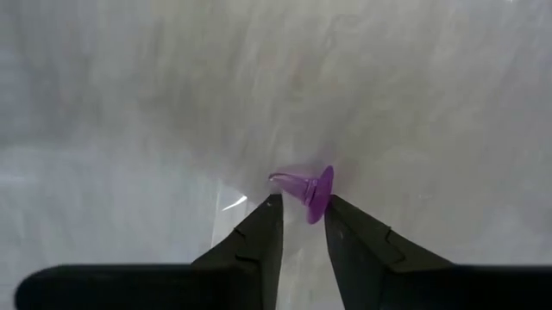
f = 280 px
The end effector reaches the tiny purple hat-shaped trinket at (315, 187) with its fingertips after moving 0.004 m to the right, 0.008 m up and 0.000 m back.
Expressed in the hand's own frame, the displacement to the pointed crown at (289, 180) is 0.006 m to the left, 0.012 m up and 0.002 m back.
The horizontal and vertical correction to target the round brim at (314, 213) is 0.004 m to the right and 0.004 m down.
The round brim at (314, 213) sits 0.112 m from the camera.
